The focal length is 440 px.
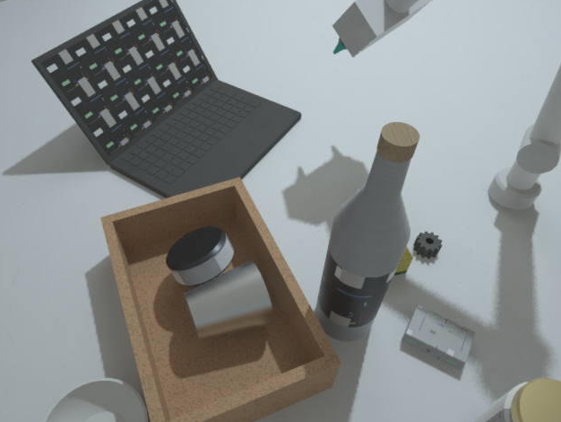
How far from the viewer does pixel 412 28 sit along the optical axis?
3.608ft

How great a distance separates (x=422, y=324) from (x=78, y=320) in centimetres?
44.2

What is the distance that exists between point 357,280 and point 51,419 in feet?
1.171

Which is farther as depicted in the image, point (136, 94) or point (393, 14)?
point (136, 94)

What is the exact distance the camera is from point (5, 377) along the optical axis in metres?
0.508

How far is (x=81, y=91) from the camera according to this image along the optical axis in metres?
0.706

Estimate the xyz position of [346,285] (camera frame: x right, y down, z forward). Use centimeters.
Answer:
(6.9, 7.8, 46.5)

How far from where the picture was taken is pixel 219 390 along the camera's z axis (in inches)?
19.97

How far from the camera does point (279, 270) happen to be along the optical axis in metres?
0.536

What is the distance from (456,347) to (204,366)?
30.6 cm

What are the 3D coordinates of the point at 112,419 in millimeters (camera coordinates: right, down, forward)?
(-189, 235, 479)

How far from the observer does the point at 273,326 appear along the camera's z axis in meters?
0.564

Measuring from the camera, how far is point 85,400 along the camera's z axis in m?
0.479

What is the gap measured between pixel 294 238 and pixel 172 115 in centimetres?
35.7

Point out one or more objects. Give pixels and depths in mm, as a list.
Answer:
- laptop (160, 101): 813 mm
- cup (230, 303): 502 mm
- box (439, 337): 544 mm
- gear (427, 245): 639 mm

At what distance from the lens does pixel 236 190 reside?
0.628 metres
